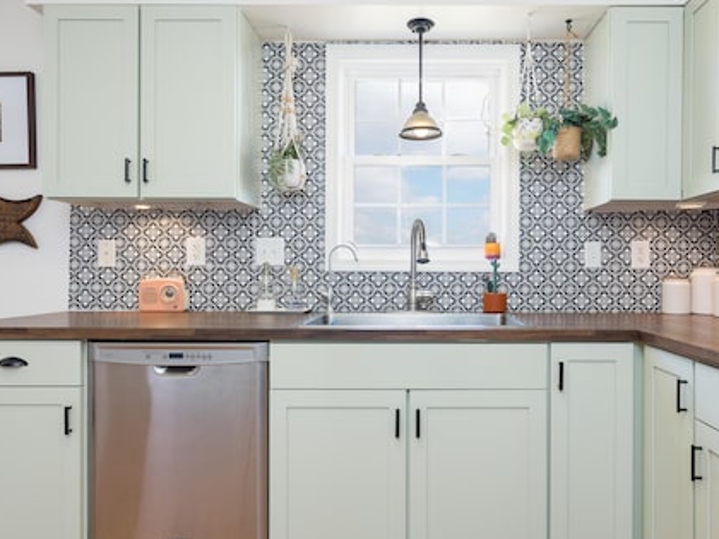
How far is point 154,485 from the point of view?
210 centimetres

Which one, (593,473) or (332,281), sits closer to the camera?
(593,473)

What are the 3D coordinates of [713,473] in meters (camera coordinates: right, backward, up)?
(0.91, -1.58, -0.53)

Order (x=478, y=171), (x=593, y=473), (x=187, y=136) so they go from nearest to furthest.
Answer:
(x=593, y=473), (x=187, y=136), (x=478, y=171)

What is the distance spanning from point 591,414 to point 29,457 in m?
1.93

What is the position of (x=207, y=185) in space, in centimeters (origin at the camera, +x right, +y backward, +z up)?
(-61, -244, 34)

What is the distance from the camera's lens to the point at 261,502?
6.87ft

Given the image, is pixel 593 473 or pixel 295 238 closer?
pixel 593 473

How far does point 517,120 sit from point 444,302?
0.86m

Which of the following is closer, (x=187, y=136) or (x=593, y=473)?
(x=593, y=473)

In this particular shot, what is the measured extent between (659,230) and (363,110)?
1.46m

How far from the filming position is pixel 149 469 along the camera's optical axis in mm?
2103

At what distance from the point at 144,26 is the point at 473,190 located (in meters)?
1.59

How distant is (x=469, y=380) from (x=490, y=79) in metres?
1.51

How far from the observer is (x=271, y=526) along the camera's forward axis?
2094 mm

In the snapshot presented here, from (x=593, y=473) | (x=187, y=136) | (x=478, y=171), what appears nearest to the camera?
(x=593, y=473)

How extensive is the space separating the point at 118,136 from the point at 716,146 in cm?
223

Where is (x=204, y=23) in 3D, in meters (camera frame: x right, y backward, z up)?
(-0.62, -2.42, 0.98)

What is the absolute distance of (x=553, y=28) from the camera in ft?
8.63

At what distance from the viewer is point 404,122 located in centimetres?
282

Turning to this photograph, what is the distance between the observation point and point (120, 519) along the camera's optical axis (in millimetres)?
2118

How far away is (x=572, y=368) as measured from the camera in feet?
6.81

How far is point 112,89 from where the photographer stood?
7.97 feet
